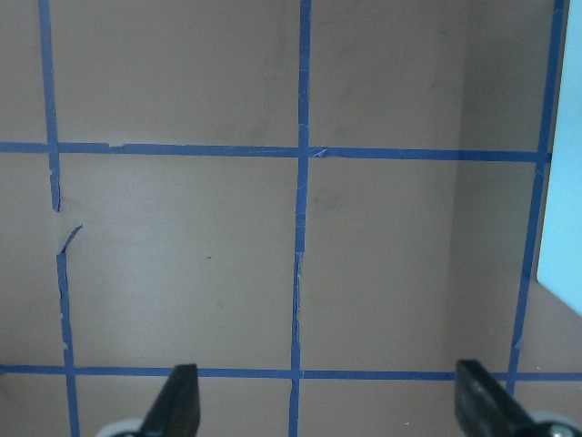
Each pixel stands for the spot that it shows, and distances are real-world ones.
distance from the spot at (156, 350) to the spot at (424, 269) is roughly 0.30 m
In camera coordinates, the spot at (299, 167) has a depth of 0.42 m.
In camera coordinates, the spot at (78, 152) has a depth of 0.42 m.
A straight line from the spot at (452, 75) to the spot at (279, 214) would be 0.21 m long.
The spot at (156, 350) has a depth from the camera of 0.46 m.
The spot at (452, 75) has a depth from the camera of 0.40 m.
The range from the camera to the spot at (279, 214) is 0.43 m.
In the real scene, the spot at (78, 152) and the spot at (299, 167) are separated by 0.22 m, point to point.
